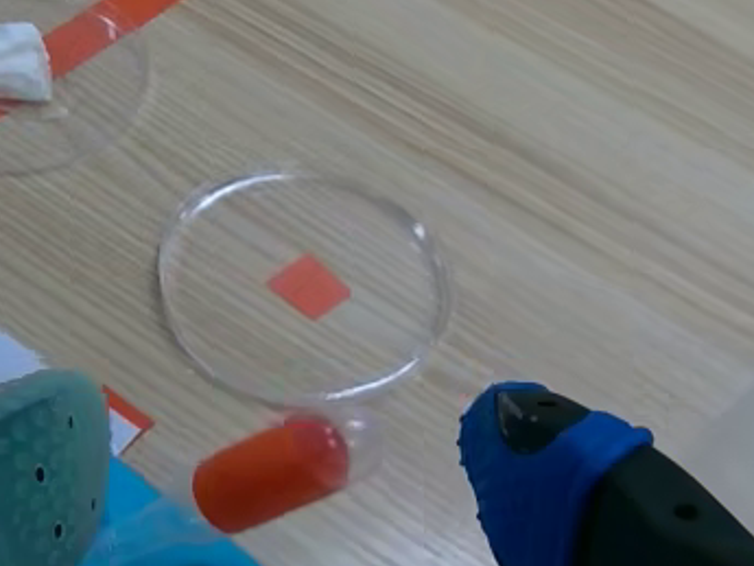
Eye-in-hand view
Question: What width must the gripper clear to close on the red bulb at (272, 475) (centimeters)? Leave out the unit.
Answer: 1.2

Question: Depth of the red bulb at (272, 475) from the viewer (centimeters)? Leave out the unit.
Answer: 11.8

